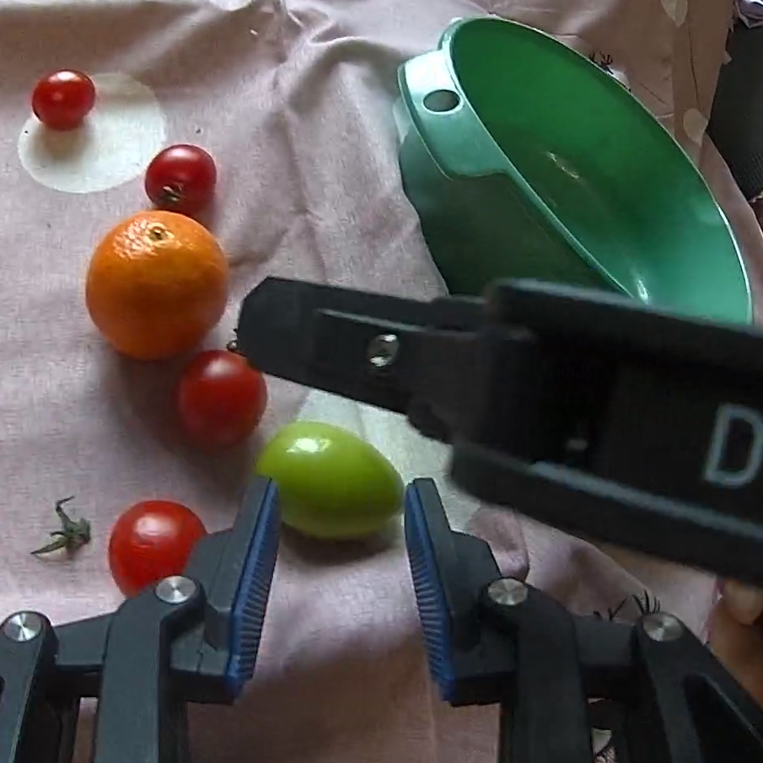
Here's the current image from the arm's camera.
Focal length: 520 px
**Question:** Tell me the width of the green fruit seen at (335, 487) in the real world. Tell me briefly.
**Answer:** The green fruit seen at (335, 487): about 4.1 centimetres.

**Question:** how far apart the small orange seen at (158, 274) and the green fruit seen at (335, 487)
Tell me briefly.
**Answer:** About 7.6 centimetres, straight-line.

